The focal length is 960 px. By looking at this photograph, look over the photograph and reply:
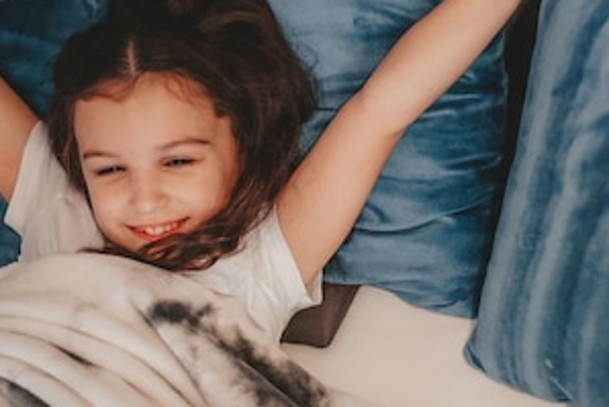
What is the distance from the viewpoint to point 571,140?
39.4 inches

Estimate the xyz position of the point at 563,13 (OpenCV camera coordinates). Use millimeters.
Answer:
(276, -203, 1014)

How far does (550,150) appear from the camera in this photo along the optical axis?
1024mm

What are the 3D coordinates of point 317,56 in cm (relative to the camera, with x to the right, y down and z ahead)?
(2, -18, 119)

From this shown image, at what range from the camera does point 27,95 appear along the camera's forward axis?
1368 mm

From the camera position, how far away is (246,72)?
3.95 feet

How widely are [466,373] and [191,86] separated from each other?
49cm

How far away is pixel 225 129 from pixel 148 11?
19 centimetres

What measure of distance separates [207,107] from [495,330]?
1.44ft

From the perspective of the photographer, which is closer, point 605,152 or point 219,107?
point 605,152

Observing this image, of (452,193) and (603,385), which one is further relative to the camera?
(452,193)

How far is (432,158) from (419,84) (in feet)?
0.39

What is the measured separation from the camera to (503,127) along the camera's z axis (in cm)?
119

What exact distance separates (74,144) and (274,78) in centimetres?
29

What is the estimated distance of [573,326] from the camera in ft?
3.30

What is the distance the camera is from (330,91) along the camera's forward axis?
120 centimetres

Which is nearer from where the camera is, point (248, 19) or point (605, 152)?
point (605, 152)

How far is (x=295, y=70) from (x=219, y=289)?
0.29 metres

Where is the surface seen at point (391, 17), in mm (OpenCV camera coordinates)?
(104, -223, 1147)

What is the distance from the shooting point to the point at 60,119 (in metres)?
1.28

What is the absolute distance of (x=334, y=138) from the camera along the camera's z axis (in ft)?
3.77
